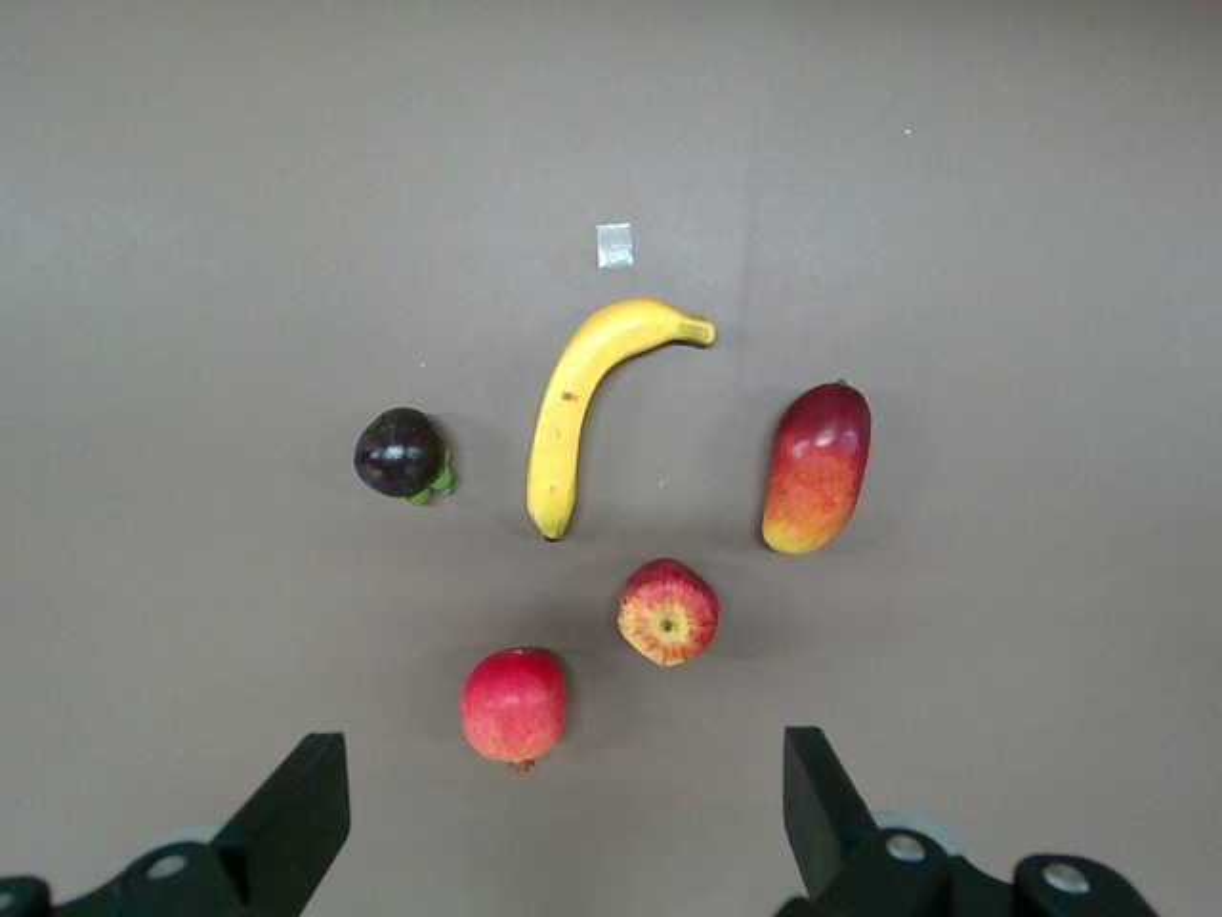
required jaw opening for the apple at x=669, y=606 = 0.069 m
